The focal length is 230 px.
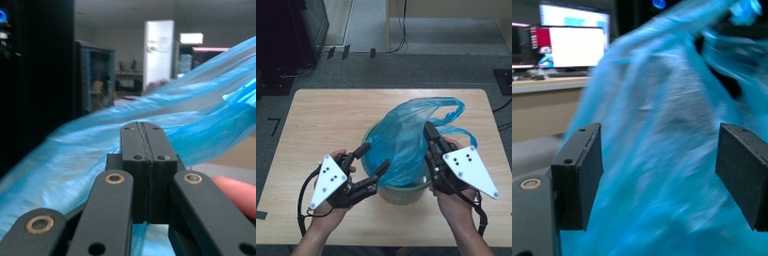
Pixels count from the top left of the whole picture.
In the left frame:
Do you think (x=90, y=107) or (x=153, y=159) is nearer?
(x=153, y=159)

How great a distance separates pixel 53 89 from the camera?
57.54 inches

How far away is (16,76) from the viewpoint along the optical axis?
1407 millimetres

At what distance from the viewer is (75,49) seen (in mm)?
1386

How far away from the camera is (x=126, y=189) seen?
0.217 ft

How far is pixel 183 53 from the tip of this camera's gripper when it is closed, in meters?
4.83

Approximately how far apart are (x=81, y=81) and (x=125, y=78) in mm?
3678

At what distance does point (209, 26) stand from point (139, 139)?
199.53 inches

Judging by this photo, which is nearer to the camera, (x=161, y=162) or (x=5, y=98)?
(x=161, y=162)

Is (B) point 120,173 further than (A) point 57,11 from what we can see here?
No

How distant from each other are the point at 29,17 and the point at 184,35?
3830 millimetres

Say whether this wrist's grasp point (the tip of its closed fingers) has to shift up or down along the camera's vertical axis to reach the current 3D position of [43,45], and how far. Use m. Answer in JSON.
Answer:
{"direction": "up", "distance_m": 0.511}

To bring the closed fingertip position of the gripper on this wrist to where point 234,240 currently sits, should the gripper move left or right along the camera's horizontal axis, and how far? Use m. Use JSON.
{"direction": "right", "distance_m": 0.017}

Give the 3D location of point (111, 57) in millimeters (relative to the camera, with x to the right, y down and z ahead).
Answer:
(-142, -607, 1981)

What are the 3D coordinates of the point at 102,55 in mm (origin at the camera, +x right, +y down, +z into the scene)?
(-197, -562, 1806)

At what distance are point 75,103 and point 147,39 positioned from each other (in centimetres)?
332.3

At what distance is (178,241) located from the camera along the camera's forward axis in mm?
70

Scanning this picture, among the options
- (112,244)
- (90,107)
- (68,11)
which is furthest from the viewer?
(90,107)

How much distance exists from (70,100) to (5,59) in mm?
436

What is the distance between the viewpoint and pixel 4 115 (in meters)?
1.41

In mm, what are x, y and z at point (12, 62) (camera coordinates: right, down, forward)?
(-701, -397, 1376)

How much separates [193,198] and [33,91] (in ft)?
5.17

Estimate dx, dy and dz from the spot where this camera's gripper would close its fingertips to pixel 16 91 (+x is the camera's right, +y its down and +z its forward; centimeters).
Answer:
(-70.6, -23.8, 132.0)

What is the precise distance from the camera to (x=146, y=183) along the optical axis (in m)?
0.08

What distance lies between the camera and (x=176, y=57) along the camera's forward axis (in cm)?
460.7

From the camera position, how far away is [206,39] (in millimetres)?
4538

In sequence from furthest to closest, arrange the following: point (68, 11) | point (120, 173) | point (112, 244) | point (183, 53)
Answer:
point (183, 53) → point (68, 11) → point (120, 173) → point (112, 244)
